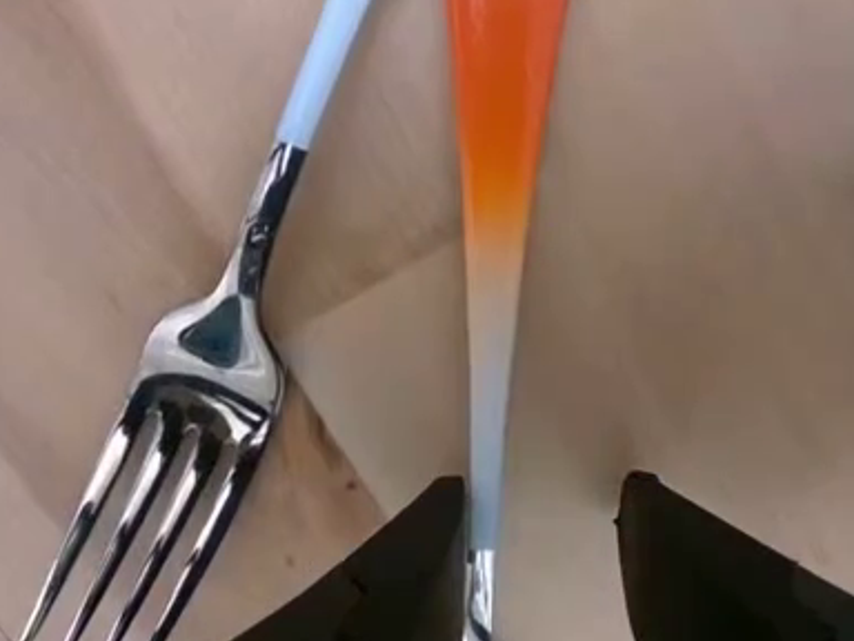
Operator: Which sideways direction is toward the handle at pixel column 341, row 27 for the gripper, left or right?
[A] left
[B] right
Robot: [A]
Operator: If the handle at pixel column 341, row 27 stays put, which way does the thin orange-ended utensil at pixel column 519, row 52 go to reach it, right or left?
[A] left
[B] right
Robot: [A]
